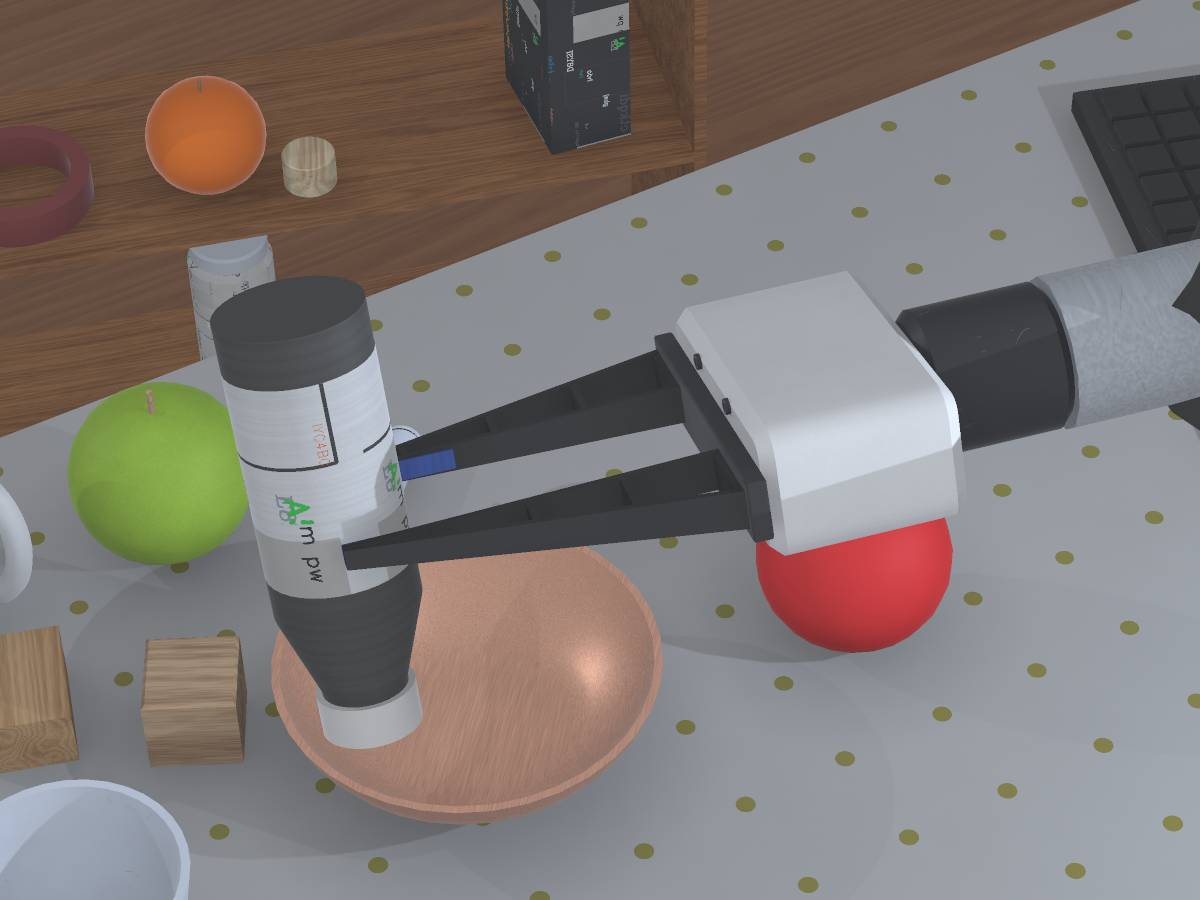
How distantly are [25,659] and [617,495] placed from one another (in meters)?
0.356

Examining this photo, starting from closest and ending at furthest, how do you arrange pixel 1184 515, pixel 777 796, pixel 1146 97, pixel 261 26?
pixel 777 796, pixel 1184 515, pixel 1146 97, pixel 261 26

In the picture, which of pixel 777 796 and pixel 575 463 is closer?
pixel 777 796

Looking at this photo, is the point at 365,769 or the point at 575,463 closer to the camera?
the point at 365,769

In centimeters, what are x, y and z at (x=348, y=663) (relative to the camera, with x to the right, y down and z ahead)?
(-7.3, 6.2, 97.9)

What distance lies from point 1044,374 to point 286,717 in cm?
34.4

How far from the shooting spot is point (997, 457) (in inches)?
52.89

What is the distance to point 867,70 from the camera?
283.0 centimetres

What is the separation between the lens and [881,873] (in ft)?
3.926

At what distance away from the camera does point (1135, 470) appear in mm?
1337

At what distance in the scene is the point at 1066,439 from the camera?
4.429 ft

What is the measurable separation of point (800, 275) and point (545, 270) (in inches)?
4.22

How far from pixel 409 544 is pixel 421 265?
1.723 meters

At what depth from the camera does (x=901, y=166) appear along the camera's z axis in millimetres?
1471

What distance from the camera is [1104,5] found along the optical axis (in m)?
2.887

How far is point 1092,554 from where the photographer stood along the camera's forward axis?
1305mm

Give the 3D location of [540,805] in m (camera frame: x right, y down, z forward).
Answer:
(-0.021, 0.124, 1.180)

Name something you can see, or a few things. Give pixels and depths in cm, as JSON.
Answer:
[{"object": "block", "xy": [194, 701], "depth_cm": 121.4}]
